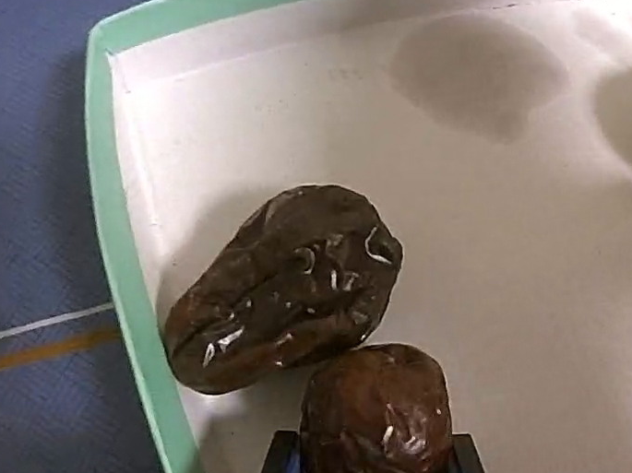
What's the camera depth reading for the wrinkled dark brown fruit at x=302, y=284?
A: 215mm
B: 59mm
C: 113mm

C

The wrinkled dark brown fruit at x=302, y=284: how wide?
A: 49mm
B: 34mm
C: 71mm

B

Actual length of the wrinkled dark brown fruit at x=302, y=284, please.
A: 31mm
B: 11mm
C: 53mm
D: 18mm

C

